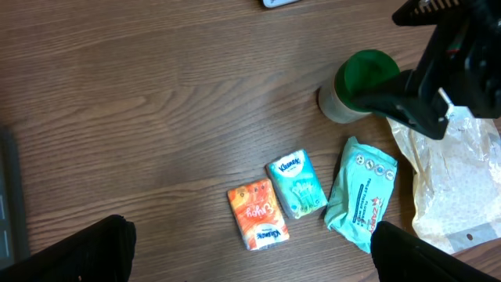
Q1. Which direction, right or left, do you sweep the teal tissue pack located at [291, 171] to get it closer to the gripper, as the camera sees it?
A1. left

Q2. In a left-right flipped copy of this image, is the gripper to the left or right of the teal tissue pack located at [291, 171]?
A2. right

